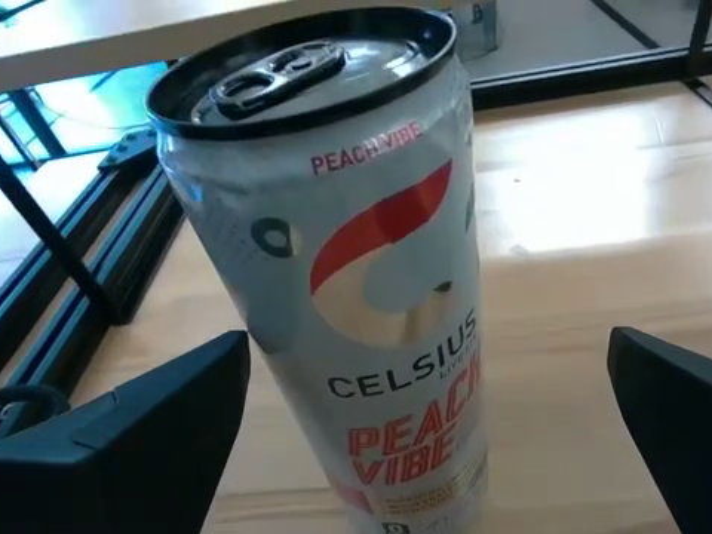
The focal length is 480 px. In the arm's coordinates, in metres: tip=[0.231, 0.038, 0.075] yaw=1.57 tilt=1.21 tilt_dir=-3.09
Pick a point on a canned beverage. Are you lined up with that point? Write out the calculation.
Canned beverage: pixel (313, 119)
Where the gripper would land if lowered straight down: (428, 354)
Gap right in the image ≈ -0.011 m
Gap up in the image ≈ -0.005 m, ignoring height (the point only appears above the landing spot because of the viewpoint)
Image right, in the arm's axes = (cos(yaw), sin(yaw)) = (cos(1.57), sin(1.57)) = (0.001, 1.000)
Image up, in the arm's axes = (-sin(yaw), cos(yaw)) = (-1.000, 0.001)
Move = gap right * image right + gap up * image up = -0.011 * (0.001, 1.000) + (-0.005) * (-1.000, 0.001) = (0.005, -0.011) m
New position = tip + move = (0.231, 0.038) + (0.005, -0.011) = (0.236, 0.027) m
Length of the move = sqrt(0.005^2 + (-0.011)^2) = 0.012 m
Lined up (within 0.02 m)? 0.012 < 0.02, so yes
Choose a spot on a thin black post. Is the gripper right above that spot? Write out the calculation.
Thin black post: pixel (30, 212)
Where the gripper would land if lowered straight down: (428, 354)
Gap right in the image ≈ -0.177 m
Gap up in the image ≈ 0.114 m
Image right, in the arm's axes = (cos(yaw), sin(yaw)) = (cos(1.57), sin(1.57)) = (0.001, 1.000)
Image up, in the arm's axes = (-sin(yaw), cos(yaw)) = (-1.000, 0.001)
Move = gap right * image right + gap up * image up = -0.177 * (0.001, 1.000) + 0.114 * (-1.000, 0.001) = (-0.114, -0.177) m
New position = tip + move = (0.231, 0.038) + (-0.114, -0.177) = (0.117, -0.139) m
Length of the move = sqrt((-0.114)^2 + (-0.177)^2) = 0.211 m
Lined up (within 0.02 m)? 0.211 >= 0.02, so no
